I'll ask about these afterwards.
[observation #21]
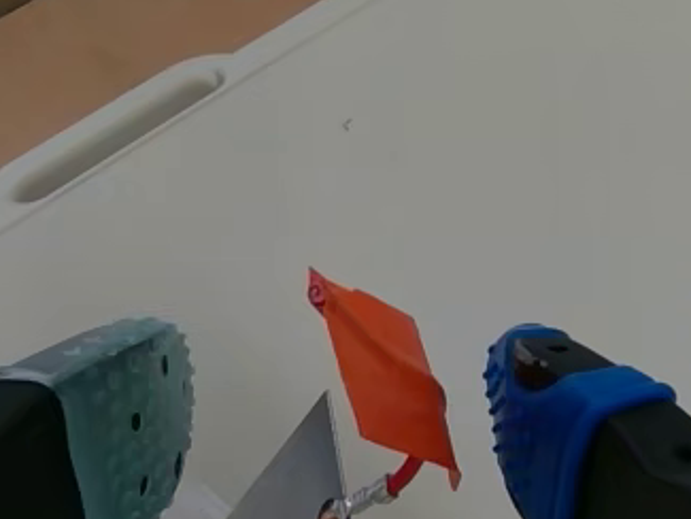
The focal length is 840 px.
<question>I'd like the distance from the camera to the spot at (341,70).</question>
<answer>About 374 millimetres</answer>
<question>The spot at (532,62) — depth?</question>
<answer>About 364 millimetres</answer>
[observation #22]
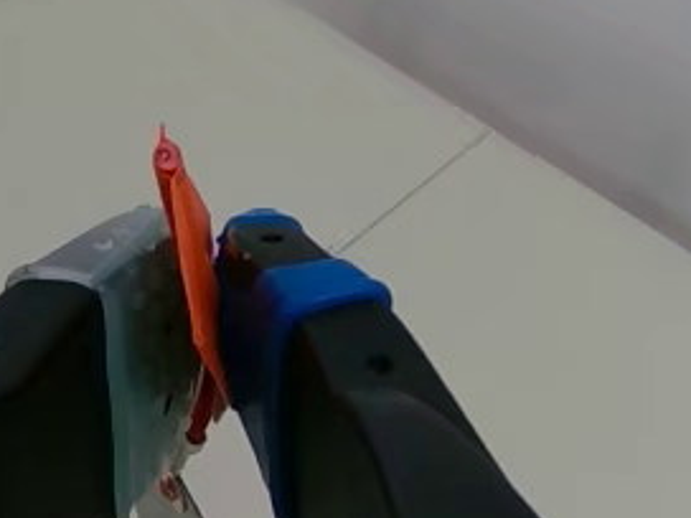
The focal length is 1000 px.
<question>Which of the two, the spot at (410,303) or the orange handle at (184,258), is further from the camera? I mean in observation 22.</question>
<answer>The spot at (410,303)</answer>
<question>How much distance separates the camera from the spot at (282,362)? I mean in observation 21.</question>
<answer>About 289 millimetres</answer>
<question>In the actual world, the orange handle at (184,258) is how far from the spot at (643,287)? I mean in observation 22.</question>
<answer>About 411 millimetres</answer>
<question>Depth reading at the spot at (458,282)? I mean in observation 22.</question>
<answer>About 475 millimetres</answer>
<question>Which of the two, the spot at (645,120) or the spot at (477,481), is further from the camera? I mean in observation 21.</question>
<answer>The spot at (645,120)</answer>
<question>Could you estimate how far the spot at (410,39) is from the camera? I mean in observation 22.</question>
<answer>About 731 millimetres</answer>
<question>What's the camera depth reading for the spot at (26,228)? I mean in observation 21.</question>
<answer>About 336 millimetres</answer>
